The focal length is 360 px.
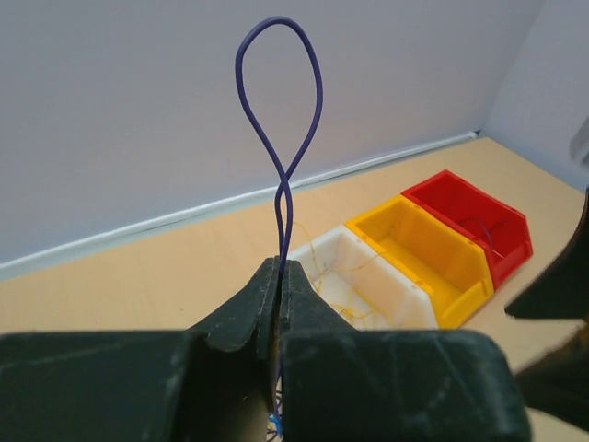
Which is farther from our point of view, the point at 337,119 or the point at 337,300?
the point at 337,119

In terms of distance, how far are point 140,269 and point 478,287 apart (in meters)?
0.446

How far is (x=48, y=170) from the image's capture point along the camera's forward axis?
43.8 centimetres

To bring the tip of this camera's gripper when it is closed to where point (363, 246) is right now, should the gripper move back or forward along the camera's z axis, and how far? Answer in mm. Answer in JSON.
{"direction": "forward", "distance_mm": 298}

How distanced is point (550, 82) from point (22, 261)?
99.2 centimetres

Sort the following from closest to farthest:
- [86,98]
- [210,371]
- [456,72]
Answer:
[210,371]
[86,98]
[456,72]

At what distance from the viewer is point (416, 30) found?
0.592m

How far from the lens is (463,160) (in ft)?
2.519

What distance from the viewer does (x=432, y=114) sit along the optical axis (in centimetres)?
75.9

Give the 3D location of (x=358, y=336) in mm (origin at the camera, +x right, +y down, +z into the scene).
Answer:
(6, 10, 33)

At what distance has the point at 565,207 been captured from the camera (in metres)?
0.672

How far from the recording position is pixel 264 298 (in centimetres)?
9.8

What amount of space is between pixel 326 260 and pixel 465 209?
0.266m

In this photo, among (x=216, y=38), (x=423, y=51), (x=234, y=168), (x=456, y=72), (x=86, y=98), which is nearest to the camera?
(x=86, y=98)

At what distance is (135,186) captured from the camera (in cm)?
51.2

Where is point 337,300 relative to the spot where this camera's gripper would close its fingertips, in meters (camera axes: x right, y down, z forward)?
(0.058, 0.081, 0.324)

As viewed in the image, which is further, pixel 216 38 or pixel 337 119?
pixel 337 119

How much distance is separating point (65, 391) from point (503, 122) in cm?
99.0

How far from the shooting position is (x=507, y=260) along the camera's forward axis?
49.6cm

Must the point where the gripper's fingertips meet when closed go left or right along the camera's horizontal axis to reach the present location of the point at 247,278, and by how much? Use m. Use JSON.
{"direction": "left", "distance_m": 0.063}

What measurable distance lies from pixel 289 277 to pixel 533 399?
0.200 metres

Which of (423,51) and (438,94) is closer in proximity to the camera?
(423,51)

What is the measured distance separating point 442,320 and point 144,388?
43.7 cm

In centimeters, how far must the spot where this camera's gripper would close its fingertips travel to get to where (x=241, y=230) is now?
41.6

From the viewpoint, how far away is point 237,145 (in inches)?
22.00

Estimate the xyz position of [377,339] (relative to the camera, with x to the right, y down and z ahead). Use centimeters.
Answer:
(0.7, 1.0, 3.3)

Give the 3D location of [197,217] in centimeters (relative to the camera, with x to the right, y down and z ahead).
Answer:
(-16.1, -1.4, 58.1)
